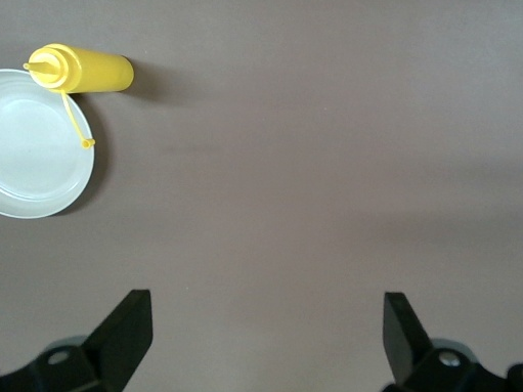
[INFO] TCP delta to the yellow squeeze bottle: 20.7 cm left, 11.8 cm up, 22.7 cm forward.
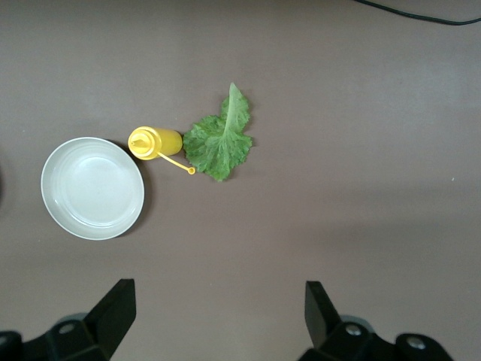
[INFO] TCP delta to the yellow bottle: 11.6 cm left, 8.5 cm up, 25.1 cm forward.
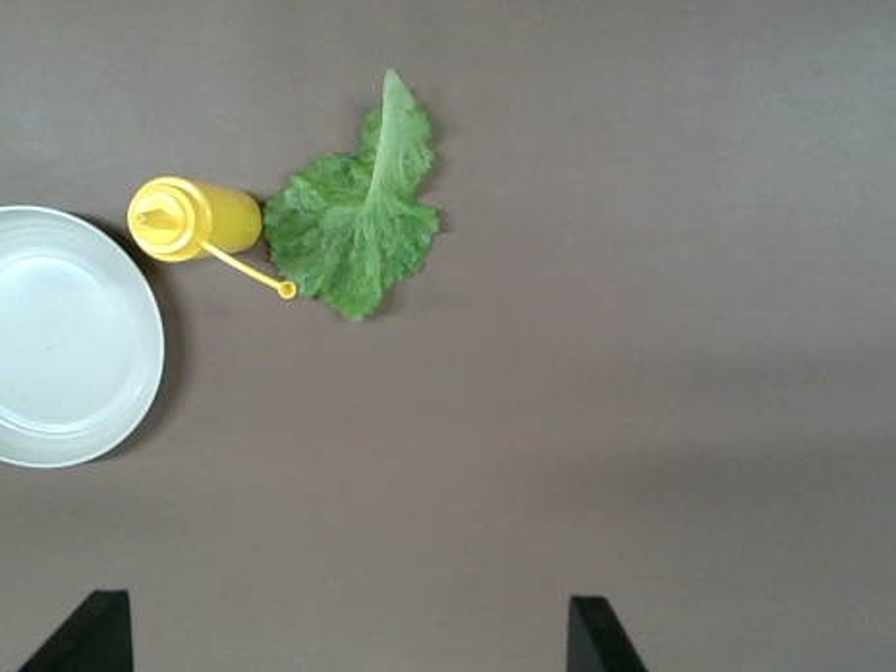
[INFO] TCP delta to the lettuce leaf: 2.7 cm left, 9.8 cm up, 39.1 cm forward.
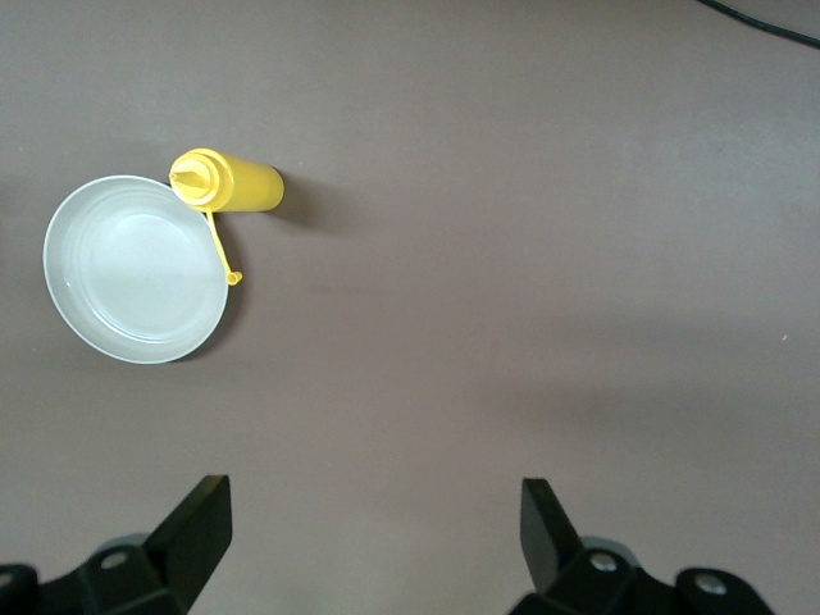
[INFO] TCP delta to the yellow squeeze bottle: 13.6 cm left, 13.1 cm up, 21.9 cm forward.
